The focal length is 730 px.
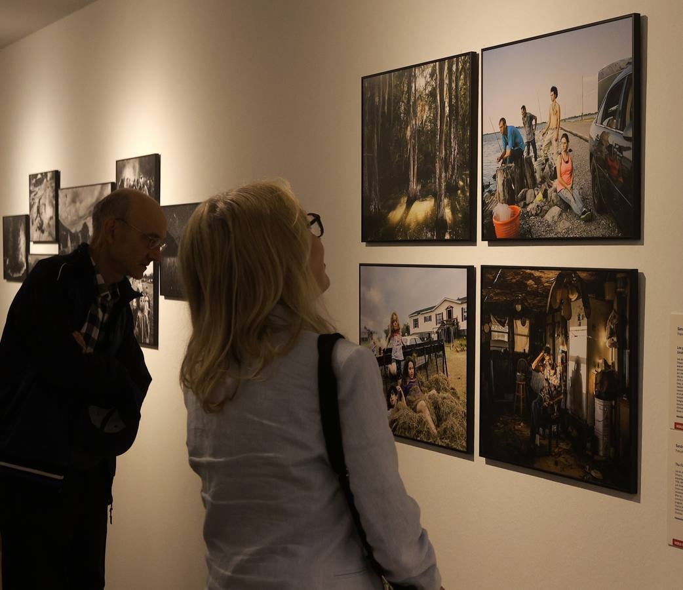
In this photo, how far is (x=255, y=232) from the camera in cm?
137

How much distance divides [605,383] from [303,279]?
3.52 ft

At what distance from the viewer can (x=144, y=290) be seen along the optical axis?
4219 mm

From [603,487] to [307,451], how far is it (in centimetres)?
115

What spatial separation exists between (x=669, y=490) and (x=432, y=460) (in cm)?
87

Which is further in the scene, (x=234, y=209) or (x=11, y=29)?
(x=11, y=29)

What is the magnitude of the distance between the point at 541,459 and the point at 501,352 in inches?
13.6

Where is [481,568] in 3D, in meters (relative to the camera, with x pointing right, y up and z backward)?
(0.47, -0.91, -2.46)

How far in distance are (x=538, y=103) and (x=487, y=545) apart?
56.1 inches

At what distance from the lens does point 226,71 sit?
3.58 m

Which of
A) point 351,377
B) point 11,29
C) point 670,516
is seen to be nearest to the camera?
point 351,377

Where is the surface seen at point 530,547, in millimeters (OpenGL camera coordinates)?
(593, -792, -2303)

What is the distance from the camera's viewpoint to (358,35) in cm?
285

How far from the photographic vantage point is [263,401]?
1339 mm

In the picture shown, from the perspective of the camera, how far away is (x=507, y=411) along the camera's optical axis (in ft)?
7.61

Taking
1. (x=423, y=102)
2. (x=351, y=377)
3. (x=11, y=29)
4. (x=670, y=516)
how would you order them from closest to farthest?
1. (x=351, y=377)
2. (x=670, y=516)
3. (x=423, y=102)
4. (x=11, y=29)

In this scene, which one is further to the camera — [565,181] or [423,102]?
[423,102]

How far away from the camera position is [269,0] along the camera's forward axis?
10.9 ft

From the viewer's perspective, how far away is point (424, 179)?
2.55 meters

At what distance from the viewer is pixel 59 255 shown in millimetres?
2760

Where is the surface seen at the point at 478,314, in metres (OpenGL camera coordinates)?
(0.45, -0.06, -2.41)

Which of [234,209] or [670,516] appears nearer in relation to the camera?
[234,209]

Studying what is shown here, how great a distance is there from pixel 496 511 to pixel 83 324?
5.31 feet
